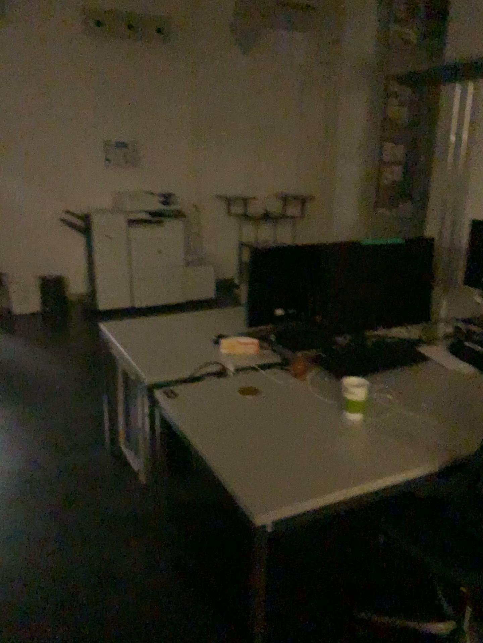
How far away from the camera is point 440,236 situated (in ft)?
12.0

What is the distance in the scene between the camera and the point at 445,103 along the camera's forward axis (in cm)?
363

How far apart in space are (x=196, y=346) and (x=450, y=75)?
1.60 meters

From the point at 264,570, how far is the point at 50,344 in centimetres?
334

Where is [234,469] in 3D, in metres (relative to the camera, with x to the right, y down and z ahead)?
(-0.02, 0.42, 1.48)

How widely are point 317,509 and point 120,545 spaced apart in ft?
3.90

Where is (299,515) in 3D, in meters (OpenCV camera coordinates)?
(0.16, 0.54, 1.45)

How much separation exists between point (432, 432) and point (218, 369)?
855mm

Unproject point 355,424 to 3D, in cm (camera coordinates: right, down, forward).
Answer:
(36, 35, 172)

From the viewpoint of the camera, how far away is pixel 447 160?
3.63m

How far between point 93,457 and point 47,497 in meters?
0.37

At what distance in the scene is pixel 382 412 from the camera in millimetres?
1815

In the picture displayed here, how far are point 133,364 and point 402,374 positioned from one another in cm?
113

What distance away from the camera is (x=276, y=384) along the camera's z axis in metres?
2.03

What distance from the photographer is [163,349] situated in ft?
7.95

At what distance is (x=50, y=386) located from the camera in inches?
146

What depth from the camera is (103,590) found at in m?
1.99

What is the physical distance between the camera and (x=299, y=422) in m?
1.74
